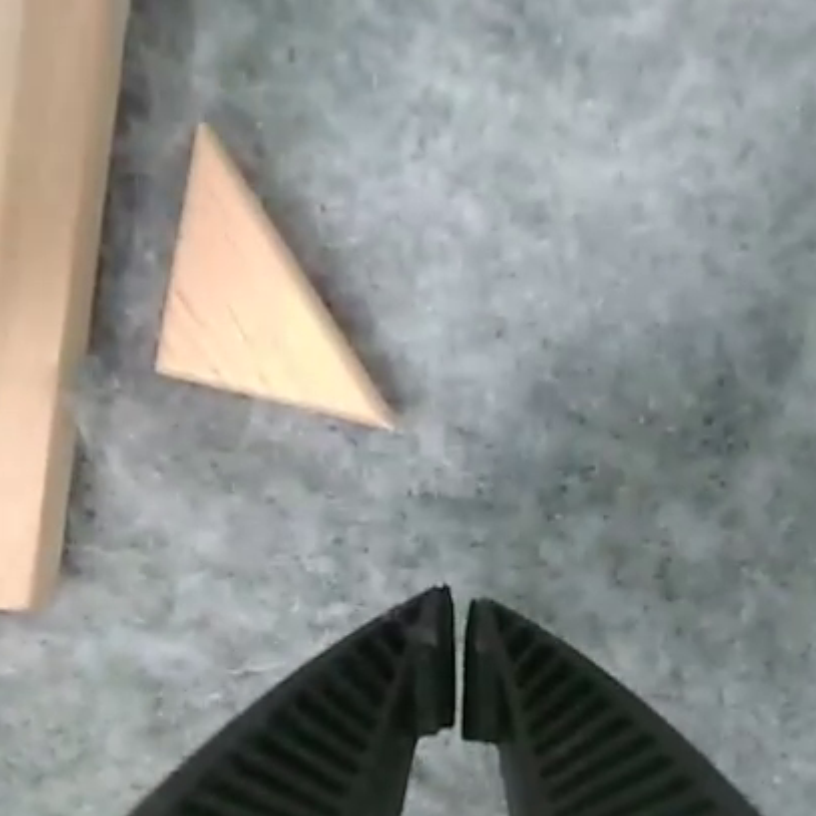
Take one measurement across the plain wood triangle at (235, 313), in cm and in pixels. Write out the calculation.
True size ≈ 2.5 cm
Edges: (155, 364), (301, 273)
Size in the image = √((301 - 155)² + (364 - 273)²) = 172 px
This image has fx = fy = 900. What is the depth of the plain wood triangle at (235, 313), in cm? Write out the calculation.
Depth = focal length × true size / size in the image = 900 × 2.5 / 172 = 13.1 cm
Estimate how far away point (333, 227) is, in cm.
13.1
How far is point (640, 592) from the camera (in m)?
0.14
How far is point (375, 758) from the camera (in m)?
0.10
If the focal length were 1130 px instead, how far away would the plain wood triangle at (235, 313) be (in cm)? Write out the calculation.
Depth = focal length × true size / size in the image = 1130 × 2.5 / 172 = 16.4 cm
